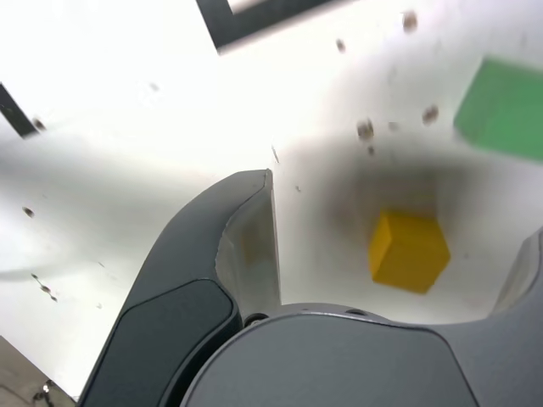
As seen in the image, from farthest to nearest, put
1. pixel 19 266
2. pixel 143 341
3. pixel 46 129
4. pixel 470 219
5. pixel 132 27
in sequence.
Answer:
pixel 19 266, pixel 46 129, pixel 470 219, pixel 132 27, pixel 143 341

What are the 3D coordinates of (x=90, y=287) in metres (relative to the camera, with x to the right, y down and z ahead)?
(-0.200, 0.093, 0.369)

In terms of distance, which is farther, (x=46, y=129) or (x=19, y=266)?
(x=19, y=266)

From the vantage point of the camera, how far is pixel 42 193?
0.994ft

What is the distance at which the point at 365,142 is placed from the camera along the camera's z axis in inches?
8.79

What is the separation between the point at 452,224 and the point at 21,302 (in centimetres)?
49.0

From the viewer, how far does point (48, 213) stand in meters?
0.316

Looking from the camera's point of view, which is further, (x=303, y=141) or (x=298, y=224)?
(x=298, y=224)

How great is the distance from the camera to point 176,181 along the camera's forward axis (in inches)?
10.55

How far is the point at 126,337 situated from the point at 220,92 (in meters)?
0.186

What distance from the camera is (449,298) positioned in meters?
0.285

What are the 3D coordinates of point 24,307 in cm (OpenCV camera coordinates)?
(-31.2, 13.2, 41.8)

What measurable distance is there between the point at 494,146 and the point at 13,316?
0.557 m

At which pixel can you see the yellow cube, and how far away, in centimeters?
(407,252), 22.1 centimeters

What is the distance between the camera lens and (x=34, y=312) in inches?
16.56

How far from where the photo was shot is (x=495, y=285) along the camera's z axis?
26.9cm

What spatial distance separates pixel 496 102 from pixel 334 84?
88 mm

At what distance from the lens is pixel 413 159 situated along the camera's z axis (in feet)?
0.734
